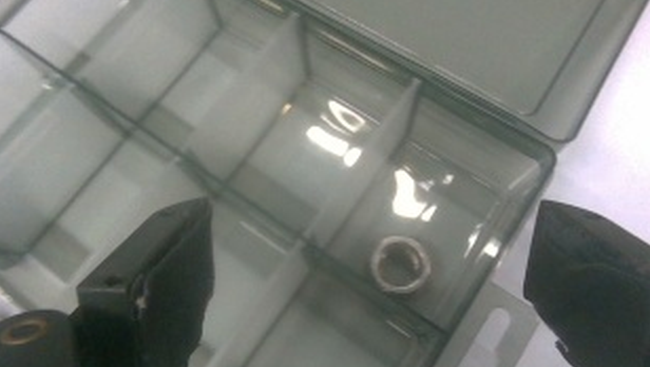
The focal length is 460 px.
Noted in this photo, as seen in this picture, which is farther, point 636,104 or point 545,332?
point 636,104

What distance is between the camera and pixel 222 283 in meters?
0.17

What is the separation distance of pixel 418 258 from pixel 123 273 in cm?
12.0

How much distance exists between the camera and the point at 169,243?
7.5 cm

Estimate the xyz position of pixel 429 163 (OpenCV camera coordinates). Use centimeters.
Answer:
(4.1, -0.8, 18.0)

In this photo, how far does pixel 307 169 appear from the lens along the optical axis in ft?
0.60

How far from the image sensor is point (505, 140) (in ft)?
0.48

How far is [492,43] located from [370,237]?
0.10 metres

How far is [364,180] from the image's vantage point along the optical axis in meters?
0.17

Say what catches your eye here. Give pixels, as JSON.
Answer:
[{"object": "smoky clear organiser box", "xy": [195, 163]}]

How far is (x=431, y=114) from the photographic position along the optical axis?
0.524 feet

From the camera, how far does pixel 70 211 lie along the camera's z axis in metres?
0.18

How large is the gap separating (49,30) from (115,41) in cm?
5.1

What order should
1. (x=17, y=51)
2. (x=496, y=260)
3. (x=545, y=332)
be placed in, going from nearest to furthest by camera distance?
(x=496, y=260), (x=545, y=332), (x=17, y=51)

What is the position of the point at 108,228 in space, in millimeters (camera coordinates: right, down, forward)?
(-85, 18, 180)

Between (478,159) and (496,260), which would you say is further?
(478,159)

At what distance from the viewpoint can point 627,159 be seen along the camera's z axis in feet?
0.58
